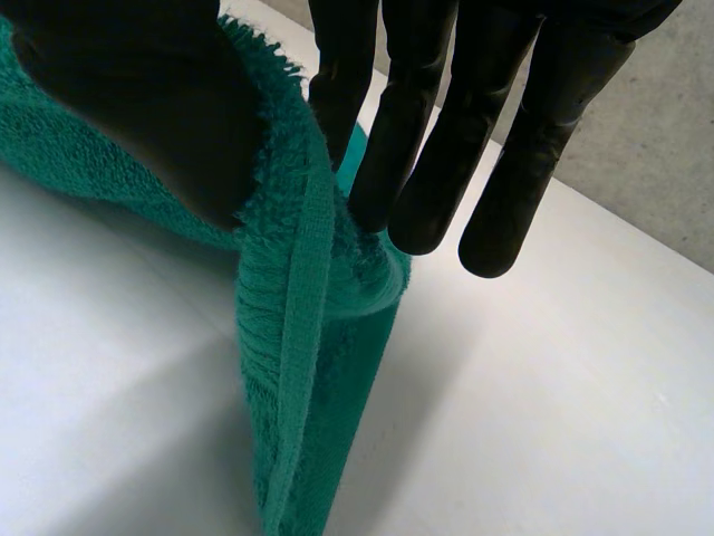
depth from camera for the spot at (580, 212)
=> 51.0 cm
By how much does the camera's distance to the spot at (665, 34) exceed its distance to the spot at (671, 335)?
=> 11.6 cm
Please give distance of the spot at (643, 116) from the spot at (580, 212).
=> 14.1 cm
What depth does the camera see the spot at (650, 104) at?
=> 51.1 cm
Checking: how far is the spot at (643, 116) from my camera right now?
=> 51.9 cm
Please tell me the depth of the spot at (685, 226) as seen from the camera.
=> 53.2 cm
Tell me the distance between the camera and the spot at (634, 236).
=> 51.9 cm
